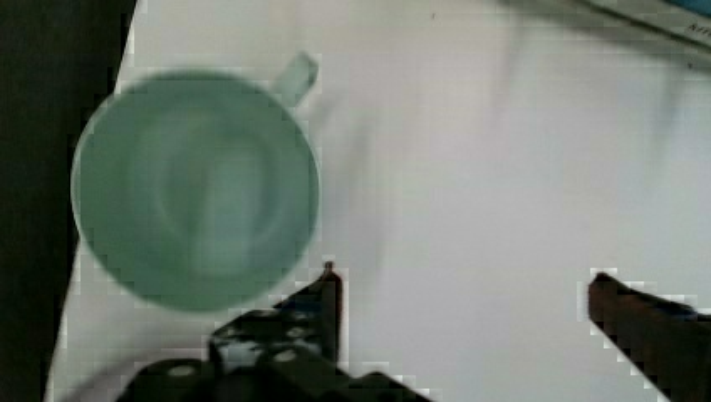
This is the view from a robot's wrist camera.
From the lens, the spot at (232,364) is about 10.2 centimeters away.
The range from the camera to the spot at (309,364) is 9.9 centimeters.
The actual distance between the spot at (309,364) and the spot at (232,364) is close to 1.6 centimeters.
